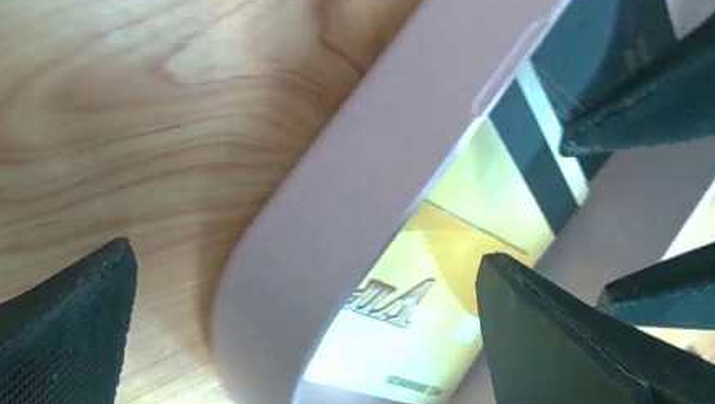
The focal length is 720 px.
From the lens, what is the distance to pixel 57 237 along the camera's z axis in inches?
5.62

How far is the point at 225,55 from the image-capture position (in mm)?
152

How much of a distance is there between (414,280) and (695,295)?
7.0cm

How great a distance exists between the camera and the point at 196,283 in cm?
16.8

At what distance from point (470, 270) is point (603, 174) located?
0.056m

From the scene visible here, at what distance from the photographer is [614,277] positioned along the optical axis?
216mm

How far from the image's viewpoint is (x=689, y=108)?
16.3cm

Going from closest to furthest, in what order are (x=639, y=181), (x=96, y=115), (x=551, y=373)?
(x=551, y=373)
(x=96, y=115)
(x=639, y=181)

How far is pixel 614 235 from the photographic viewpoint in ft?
0.719

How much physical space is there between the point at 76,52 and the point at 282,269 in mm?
60

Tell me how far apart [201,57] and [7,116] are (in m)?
0.041

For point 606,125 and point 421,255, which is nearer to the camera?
point 606,125

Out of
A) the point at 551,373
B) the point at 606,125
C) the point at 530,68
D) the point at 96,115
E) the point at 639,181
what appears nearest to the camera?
the point at 551,373

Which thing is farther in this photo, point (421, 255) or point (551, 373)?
point (421, 255)

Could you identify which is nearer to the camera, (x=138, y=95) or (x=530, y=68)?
(x=138, y=95)

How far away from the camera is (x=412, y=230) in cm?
18.4

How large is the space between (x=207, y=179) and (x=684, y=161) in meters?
0.141

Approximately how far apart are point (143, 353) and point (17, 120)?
6.4cm

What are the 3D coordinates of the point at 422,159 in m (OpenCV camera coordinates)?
(0.013, -0.008, 0.143)

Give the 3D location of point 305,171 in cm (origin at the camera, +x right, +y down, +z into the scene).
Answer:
(-1.2, -0.7, 16.1)

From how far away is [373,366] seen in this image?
19.6cm

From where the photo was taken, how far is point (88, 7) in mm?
131

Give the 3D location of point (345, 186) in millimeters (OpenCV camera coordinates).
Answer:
(-3, -3, 151)
